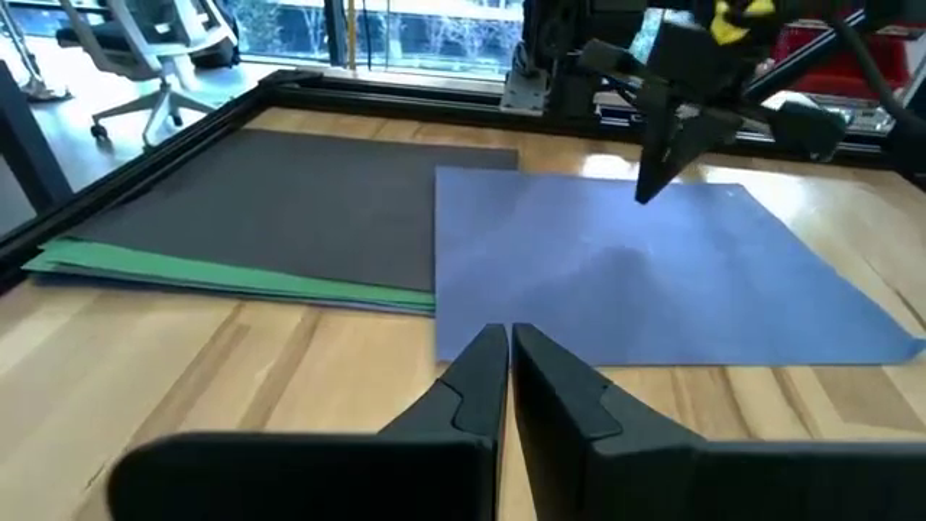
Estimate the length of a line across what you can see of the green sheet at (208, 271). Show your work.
Actual size ≈ 25.8 cm
Edges: (42, 254), (434, 295)
Size in the image = √((434 - 42)² + (295 - 254)²) = 394 px
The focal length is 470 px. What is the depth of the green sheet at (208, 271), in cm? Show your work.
Depth = focal length × actual size / size in the image = 470 × 25.8 / 394 = 30.8 cm
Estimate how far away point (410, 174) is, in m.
0.45
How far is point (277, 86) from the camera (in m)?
0.58
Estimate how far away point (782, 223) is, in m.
0.41
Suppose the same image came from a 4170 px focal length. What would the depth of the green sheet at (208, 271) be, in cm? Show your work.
Depth = focal length × actual size / size in the image = 4170 × 25.8 / 394 = 273.1 cm
